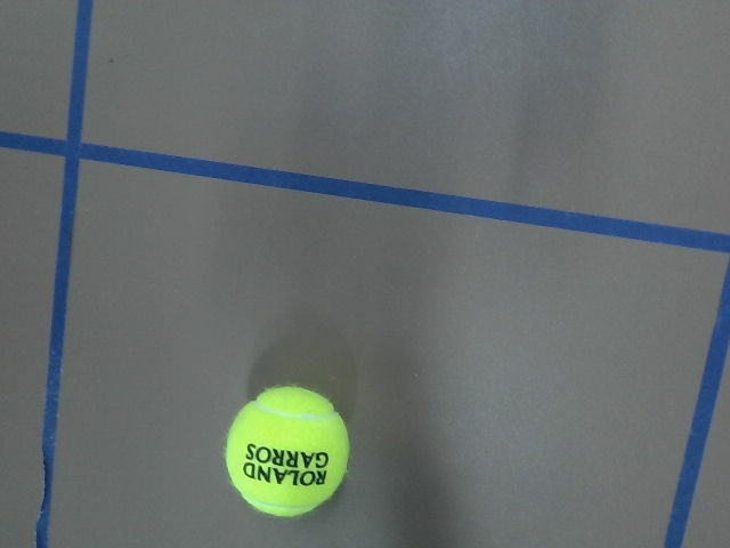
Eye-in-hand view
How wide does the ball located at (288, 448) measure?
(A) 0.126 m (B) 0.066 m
B
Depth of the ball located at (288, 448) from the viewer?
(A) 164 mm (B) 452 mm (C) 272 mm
C
